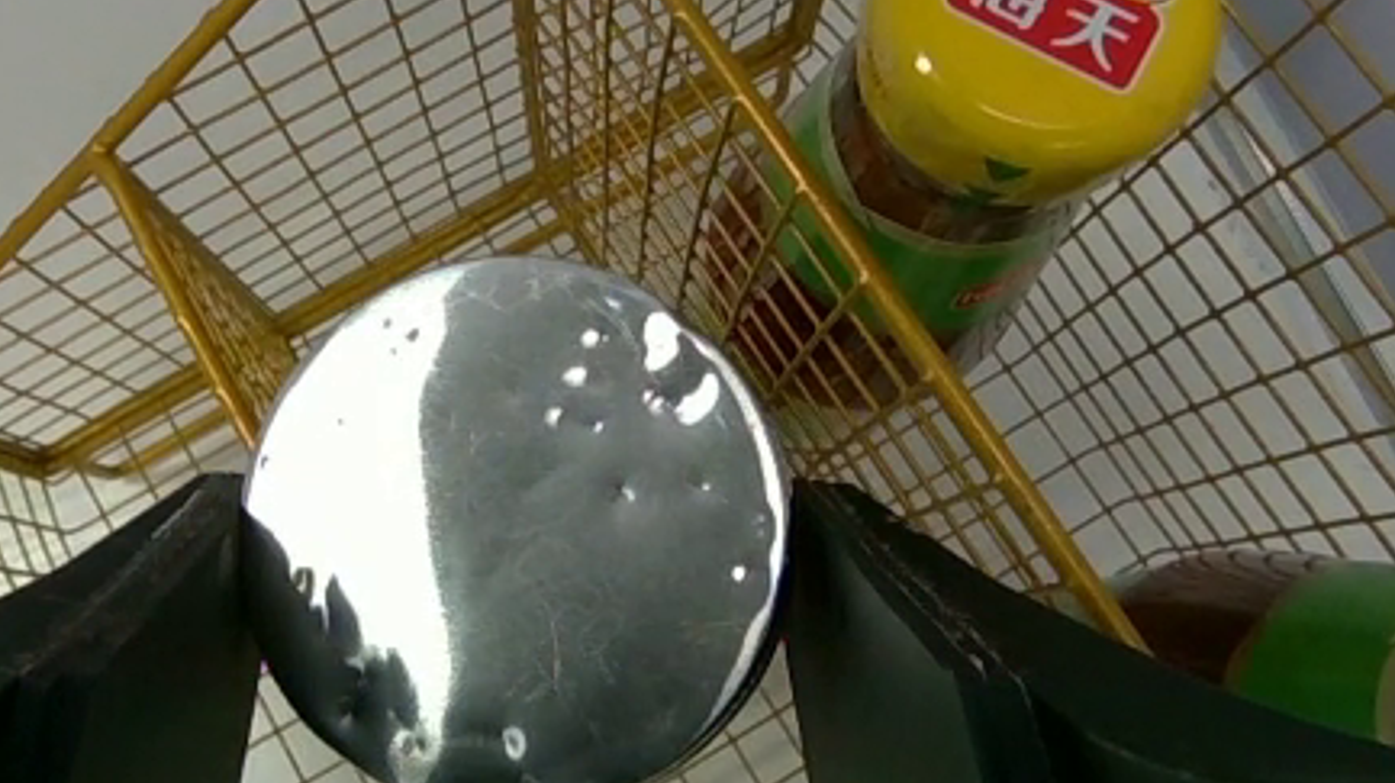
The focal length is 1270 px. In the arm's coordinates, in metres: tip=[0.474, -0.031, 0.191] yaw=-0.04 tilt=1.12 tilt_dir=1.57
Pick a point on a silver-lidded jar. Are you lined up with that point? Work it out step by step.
Silver-lidded jar: pixel (520, 481)
Where the gripper would land if lowered straight down: (520, 507)
Error right in the image ≈ 0.002 m
Error up in the image ≈ -0.001 m
Image right, in the arm's axes = (cos(yaw), sin(yaw)) = (cos(-0.04), sin(-0.04)) = (0.999, -0.040)
Image up, in the arm's axes = (-sin(yaw), cos(yaw)) = (0.040, 0.999)
Move = error right × image right + error up × image up = 0.002 × (0.999, -0.040) + (-0.001) × (0.040, 0.999) = (0.002, -0.001) m
New position = tip + move = (0.474, -0.031) + (0.002, -0.001) = (0.476, -0.032) m
Distance to move = √(0.002² + (-0.001)²) = 0.002 m
Lined up (within 0.02 m)? 0.002 < 0.02, so yes
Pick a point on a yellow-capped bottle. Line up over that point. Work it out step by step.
Yellow-capped bottle: pixel (1035, 46)
Where the gripper would land if lowered straight down: (520, 507)
Error right in the image ≈ 0.052 m
Error up in the image ≈ 0.039 m
Image right, in the arm's axes = (cos(yaw), sin(yaw)) = (cos(-0.04), sin(-0.04)) = (0.999, -0.040)
Image up, in the arm's axes = (-sin(yaw), cos(yaw)) = (0.040, 0.999)
Move = error right × image right + error up × image up = 0.052 × (0.999, -0.040) + 0.039 × (0.040, 0.999) = (0.054, 0.037) m
New position = tip + move = (0.474, -0.031) + (0.054, 0.037) = (0.528, 0.006) m
Distance to move = √(0.054² + 0.037²) = 0.065 m
Lined up to begin with (within 0.02 m)? 0.065 ≥ 0.02, so no
